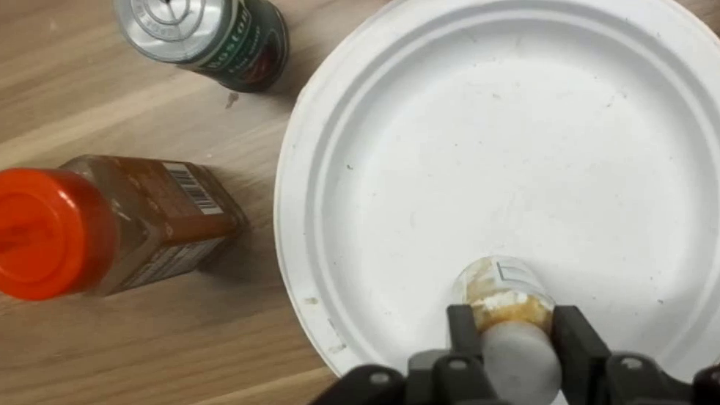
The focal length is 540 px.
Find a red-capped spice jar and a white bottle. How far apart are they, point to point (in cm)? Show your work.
Red-capped spice jar: at (34, 235), depth: about 17.2 cm
White bottle: at (509, 283), depth: about 18.4 cm
Gap in the image plane: about 15.5 cm
Depth gap = 18.4 - 17.2 = 1.2 cm
Distance = sqrt(gap in the image plane^2 + depth gap^2) = sqrt(15.5^2 + 1.2^2) = 15.5 cm
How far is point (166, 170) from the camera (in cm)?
23.3
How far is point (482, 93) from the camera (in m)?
0.247
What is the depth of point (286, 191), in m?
0.250
